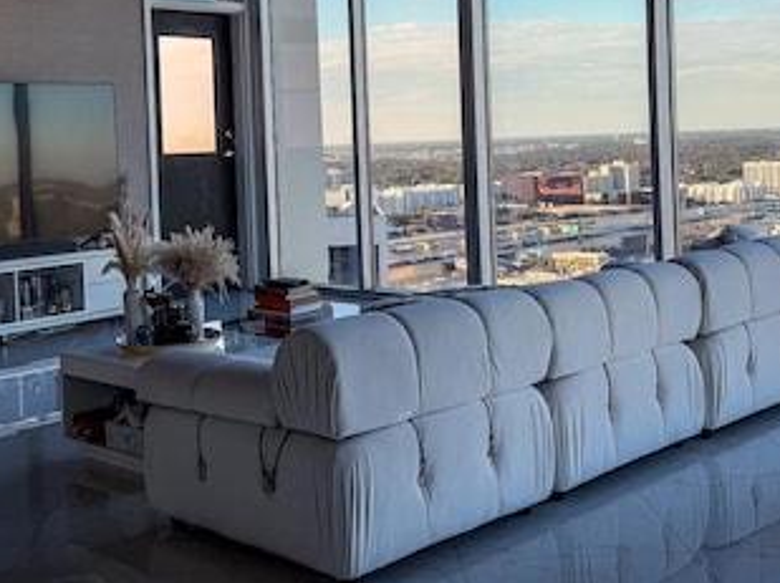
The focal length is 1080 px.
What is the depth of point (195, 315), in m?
4.203
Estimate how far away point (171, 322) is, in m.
4.176
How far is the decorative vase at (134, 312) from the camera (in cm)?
424.8
